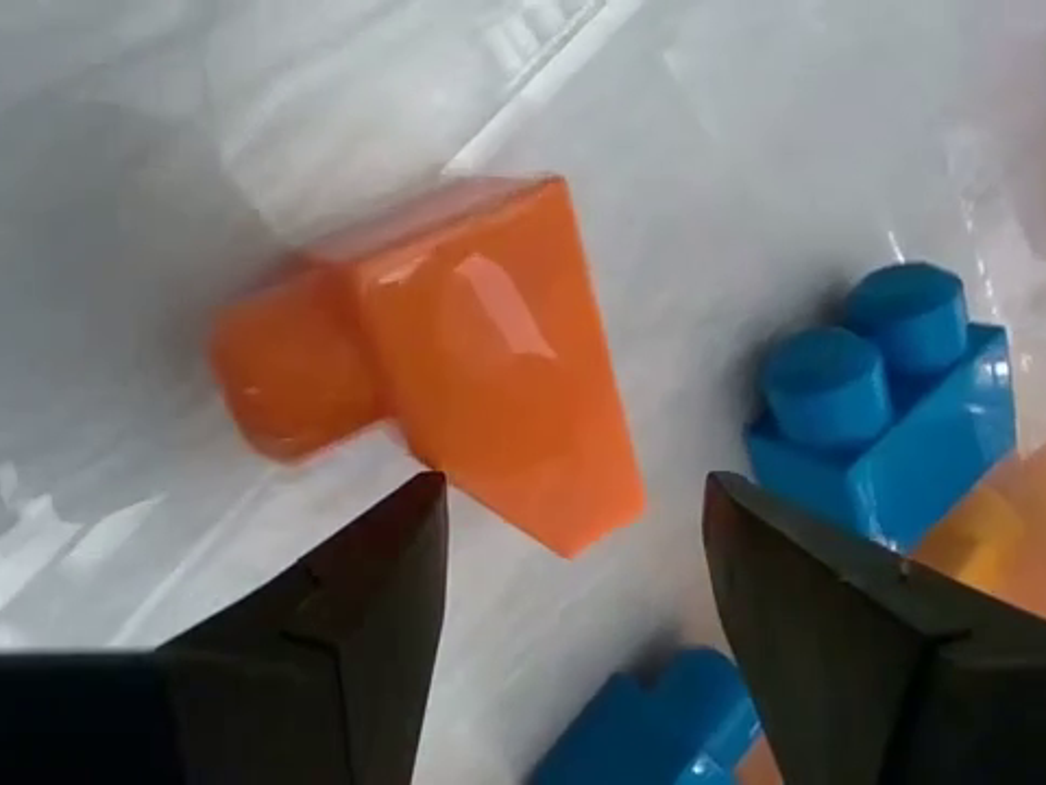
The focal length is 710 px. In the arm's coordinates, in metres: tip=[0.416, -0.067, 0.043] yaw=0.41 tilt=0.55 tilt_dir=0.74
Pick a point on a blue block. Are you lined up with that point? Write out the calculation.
Blue block: at (885, 426)
Going straight down, the gripper lands at: (541, 495)
Error right in the picture ≈ 0.098 m
Error up in the picture ≈ 0.000 m
Picture right, in the arm's axes = (cos(yaw), sin(yaw)) = (cos(0.41), sin(0.41)) = (0.917, 0.399)
Picture up, in the arm's axes = (-sin(yaw), cos(yaw)) = (-0.399, 0.917)
Move = error right · picture right + error up · picture up = 0.098 · (0.917, 0.399) + 0.000 · (-0.399, 0.917) = (0.090, 0.039) m
New position = tip + move = (0.416, -0.067) + (0.090, 0.039) = (0.506, -0.028) m
Distance to move = √(0.090² + 0.039²) = 0.098 m
Lined up (within 0.02 m)? 0.098 ≥ 0.02, so no
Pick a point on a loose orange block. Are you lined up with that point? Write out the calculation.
Loose orange block: at (460, 360)
Going straight down, the gripper lands at: (541, 495)
Error right in the picture ≈ -0.015 m
Error up in the picture ≈ 0.024 m
Picture right, in the arm's axes = (cos(yaw), sin(yaw)) = (cos(0.41), sin(0.41)) = (0.917, 0.399)
Picture up, in the arm's axes = (-sin(yaw), cos(yaw)) = (-0.399, 0.917)
Move = error right · picture right + error up · picture up = -0.015 · (0.917, 0.399) + 0.024 · (-0.399, 0.917) = (-0.023, 0.016) m
New position = tip + move = (0.416, -0.067) + (-0.023, 0.016) = (0.393, -0.051) m
Distance to move = √((-0.023)² + 0.016²) = 0.028 m
Lined up (within 0.02 m)? 0.028 ≥ 0.02, so no
